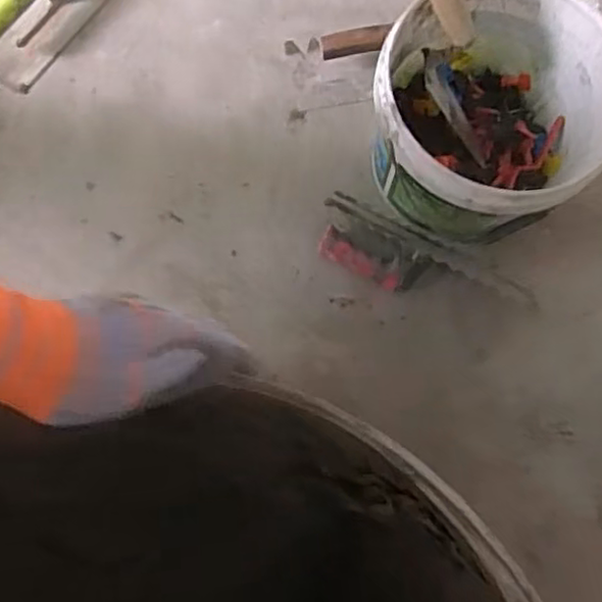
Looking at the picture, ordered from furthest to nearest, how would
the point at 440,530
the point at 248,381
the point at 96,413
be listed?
the point at 440,530
the point at 248,381
the point at 96,413

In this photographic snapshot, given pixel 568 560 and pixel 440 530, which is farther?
pixel 568 560

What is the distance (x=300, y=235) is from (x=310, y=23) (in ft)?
0.986

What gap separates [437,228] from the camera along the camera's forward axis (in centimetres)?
82.2

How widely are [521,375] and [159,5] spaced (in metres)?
0.695

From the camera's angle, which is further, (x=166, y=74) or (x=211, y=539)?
(x=166, y=74)

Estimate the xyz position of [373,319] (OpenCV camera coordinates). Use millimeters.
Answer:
(91, 21, 844)

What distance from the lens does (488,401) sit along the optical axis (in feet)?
2.712

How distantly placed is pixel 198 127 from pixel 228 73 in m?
0.087

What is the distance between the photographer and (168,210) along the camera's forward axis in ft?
2.839

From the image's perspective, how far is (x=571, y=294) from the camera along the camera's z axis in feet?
2.746

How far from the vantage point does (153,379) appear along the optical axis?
1.154ft

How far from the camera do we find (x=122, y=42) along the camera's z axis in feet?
2.954

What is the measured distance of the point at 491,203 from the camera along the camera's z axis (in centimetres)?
63.9

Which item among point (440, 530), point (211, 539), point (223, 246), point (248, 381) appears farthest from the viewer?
point (223, 246)

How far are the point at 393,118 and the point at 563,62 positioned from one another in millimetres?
234

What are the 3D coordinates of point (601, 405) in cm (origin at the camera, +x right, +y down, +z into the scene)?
(35.4, 12.0, 80.5)

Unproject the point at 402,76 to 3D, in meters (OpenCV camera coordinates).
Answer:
(0.122, -0.269, 0.778)

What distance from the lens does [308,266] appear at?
851mm

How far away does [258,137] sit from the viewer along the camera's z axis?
2.889ft

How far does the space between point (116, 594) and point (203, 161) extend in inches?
20.38

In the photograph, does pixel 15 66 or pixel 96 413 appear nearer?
pixel 96 413

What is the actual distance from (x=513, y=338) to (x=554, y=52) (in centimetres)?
34.3
